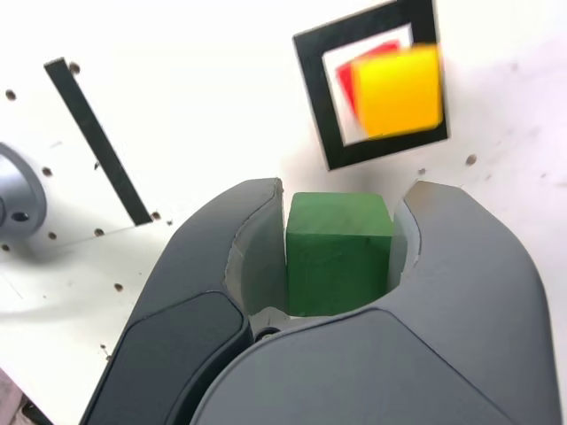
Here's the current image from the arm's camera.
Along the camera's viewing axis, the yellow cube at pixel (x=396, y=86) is 7.1 in out.
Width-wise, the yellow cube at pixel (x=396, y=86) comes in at 1.7 in.
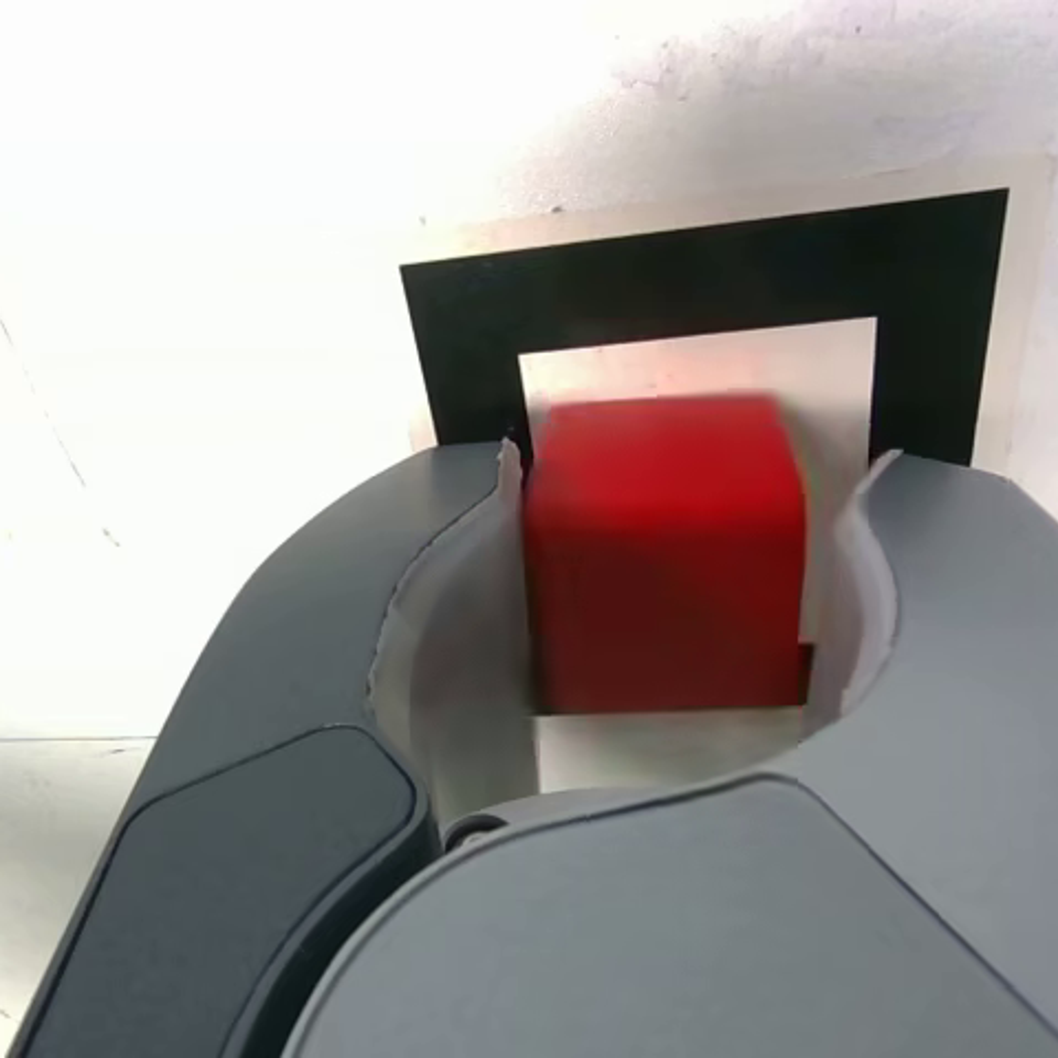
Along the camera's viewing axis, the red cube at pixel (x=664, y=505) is 4.7 in out.
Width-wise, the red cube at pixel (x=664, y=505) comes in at 1.5 in.
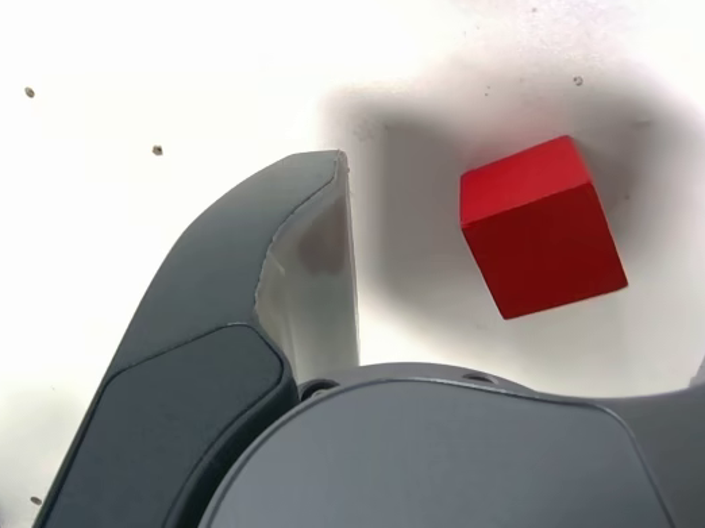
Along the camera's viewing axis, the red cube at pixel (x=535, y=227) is 6.2 in out.
